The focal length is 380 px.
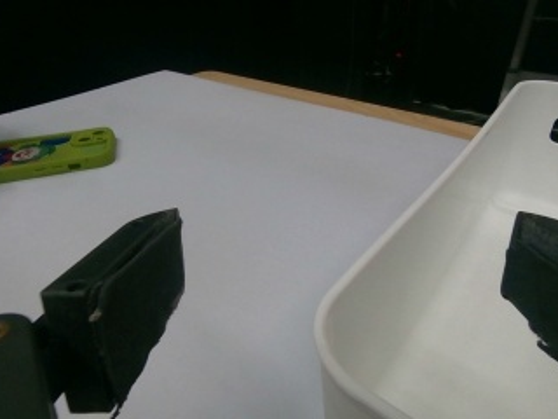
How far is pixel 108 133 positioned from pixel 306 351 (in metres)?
0.331

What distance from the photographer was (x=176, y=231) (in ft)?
0.288

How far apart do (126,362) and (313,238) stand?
21.0cm

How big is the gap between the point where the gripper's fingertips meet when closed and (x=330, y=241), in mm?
160

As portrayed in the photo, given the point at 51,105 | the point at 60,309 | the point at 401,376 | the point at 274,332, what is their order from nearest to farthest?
the point at 60,309
the point at 401,376
the point at 274,332
the point at 51,105

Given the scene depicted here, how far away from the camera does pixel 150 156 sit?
39.8cm

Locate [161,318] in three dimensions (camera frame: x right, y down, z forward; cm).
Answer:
(-2.5, 2.3, 8.3)

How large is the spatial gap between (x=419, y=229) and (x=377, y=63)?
1.875 m

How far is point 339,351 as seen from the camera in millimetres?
115

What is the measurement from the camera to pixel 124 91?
58.5 cm

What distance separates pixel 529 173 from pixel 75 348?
0.319 meters

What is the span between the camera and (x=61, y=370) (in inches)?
2.56

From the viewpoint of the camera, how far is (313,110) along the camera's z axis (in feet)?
1.605

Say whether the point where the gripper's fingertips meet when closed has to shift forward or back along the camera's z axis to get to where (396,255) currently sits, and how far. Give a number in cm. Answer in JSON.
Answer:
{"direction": "forward", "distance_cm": 2.1}

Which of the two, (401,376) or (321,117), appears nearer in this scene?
(401,376)

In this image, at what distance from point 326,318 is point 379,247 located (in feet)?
0.105

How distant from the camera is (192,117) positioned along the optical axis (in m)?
0.484

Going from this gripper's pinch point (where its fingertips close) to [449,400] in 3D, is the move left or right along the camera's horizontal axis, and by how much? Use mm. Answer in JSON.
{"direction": "right", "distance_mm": 62}

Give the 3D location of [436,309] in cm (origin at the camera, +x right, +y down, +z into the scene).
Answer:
(9.0, 5.7, 21.1)

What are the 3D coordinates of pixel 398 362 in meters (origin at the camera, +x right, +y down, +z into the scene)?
(0.060, 0.076, 0.185)

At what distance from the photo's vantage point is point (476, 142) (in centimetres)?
17.9

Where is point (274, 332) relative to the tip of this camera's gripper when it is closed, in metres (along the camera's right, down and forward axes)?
(-0.019, 0.061, 0.097)

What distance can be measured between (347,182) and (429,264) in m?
0.161

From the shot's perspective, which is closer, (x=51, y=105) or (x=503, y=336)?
(x=503, y=336)

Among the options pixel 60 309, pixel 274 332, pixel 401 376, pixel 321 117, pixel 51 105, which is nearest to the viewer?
pixel 60 309

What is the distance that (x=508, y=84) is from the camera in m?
1.461

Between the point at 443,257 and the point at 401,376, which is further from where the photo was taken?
the point at 443,257
